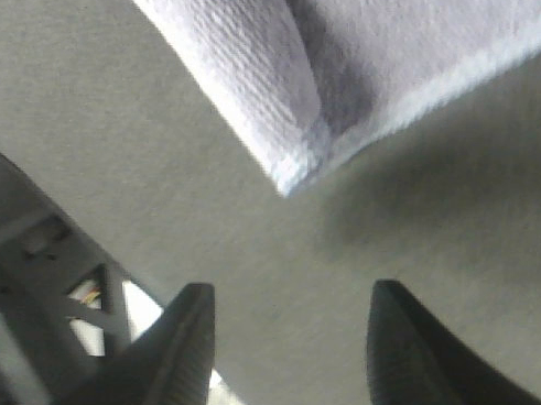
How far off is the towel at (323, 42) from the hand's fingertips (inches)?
Estimated at 2.6 in.

